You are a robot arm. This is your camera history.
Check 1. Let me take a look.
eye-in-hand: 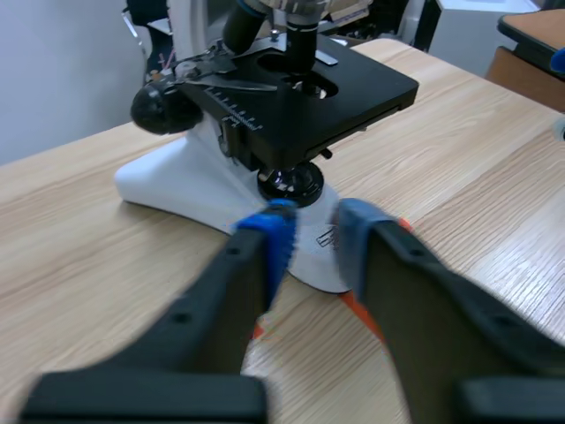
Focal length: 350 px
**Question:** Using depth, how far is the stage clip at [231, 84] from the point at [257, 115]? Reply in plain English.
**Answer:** About 4.1 cm apart.

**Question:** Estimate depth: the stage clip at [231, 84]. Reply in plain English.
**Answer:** I'd say 24.7 cm.

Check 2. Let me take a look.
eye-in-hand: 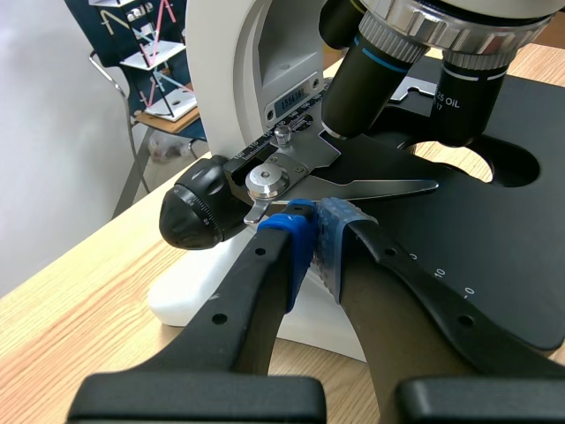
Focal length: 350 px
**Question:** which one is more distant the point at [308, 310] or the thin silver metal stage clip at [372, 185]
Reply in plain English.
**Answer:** My answer is the point at [308, 310].

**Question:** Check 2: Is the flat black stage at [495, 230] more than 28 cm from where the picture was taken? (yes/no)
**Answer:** no

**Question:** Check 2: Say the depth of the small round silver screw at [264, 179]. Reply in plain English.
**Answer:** I'd estimate 14.0 cm.

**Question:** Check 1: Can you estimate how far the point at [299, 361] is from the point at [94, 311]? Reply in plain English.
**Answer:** approx 20.0 cm

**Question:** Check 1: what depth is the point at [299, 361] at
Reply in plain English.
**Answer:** I'd estimate 30.3 cm.

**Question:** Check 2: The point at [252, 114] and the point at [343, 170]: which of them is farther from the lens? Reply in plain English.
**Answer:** The point at [252, 114], I'd say.

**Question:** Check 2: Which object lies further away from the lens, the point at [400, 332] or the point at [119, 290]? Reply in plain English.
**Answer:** Probably the point at [119, 290].

